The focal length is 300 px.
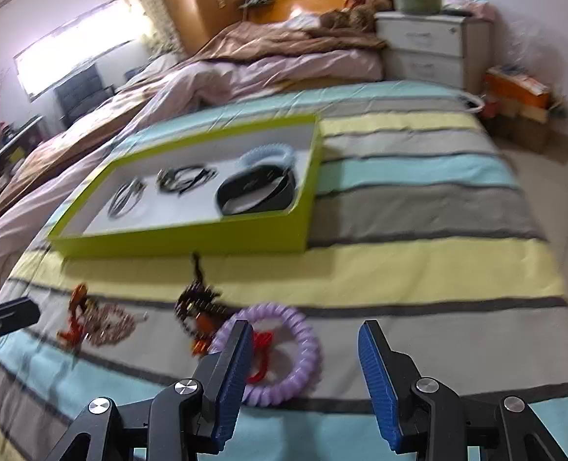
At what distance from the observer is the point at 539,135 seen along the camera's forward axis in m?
0.923

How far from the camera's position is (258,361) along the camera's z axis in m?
0.140

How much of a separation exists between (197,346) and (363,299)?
3.65 inches

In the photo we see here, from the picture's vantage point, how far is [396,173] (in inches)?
8.93

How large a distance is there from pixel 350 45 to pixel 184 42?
2.061 meters

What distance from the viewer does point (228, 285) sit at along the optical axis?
18.7 cm

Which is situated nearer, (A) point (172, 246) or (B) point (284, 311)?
(B) point (284, 311)

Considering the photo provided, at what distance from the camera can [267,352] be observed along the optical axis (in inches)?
5.57

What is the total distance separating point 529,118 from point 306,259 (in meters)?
1.379

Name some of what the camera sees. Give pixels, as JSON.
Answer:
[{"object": "purple coil hair tie", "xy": [292, 356]}]

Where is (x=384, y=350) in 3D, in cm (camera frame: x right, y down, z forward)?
(3.3, 4.0, 9.0)

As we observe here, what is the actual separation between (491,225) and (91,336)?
0.293 m

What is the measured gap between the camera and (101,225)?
0.293 meters

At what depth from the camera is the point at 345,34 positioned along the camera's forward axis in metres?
1.123

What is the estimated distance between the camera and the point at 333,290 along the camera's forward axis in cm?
16.5

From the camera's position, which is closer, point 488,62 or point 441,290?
point 441,290

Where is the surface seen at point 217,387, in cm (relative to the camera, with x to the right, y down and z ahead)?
(-2.0, 4.4, 7.5)

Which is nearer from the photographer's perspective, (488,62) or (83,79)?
(488,62)
